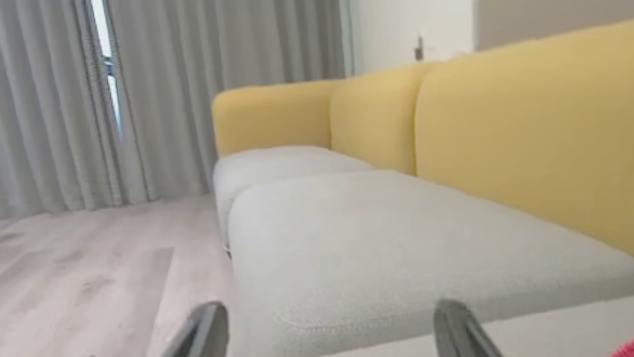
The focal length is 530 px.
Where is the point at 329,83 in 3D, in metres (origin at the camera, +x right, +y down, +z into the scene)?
(0.069, -0.492, 2.951)

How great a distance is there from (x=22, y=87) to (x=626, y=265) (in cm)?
361.6

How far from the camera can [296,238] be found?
3.010 ft

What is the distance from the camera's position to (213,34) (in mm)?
3632

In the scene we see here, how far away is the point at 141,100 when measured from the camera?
358.8cm

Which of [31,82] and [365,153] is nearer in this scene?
[365,153]

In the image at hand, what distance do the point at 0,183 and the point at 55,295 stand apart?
6.543ft

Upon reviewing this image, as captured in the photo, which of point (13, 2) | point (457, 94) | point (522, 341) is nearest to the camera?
point (522, 341)

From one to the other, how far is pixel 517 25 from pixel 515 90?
0.66 m

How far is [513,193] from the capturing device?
1147mm

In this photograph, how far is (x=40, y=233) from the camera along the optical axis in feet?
9.67

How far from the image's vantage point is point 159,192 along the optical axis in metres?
3.65

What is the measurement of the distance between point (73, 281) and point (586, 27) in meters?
1.88

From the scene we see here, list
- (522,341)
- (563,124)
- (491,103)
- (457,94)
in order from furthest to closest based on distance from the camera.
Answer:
(457,94) > (491,103) > (563,124) > (522,341)

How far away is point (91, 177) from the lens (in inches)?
140.24

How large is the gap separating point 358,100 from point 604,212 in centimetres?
150.3

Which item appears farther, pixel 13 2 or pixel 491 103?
pixel 13 2

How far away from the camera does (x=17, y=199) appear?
3488 millimetres

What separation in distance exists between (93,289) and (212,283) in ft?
1.48

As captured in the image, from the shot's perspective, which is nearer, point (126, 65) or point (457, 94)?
point (457, 94)

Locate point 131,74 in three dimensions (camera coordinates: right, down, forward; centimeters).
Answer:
(-118.2, -65.3, 356.0)

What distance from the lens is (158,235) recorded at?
263.9 cm

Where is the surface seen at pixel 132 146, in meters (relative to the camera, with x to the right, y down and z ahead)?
(-1.215, -0.201, 3.602)
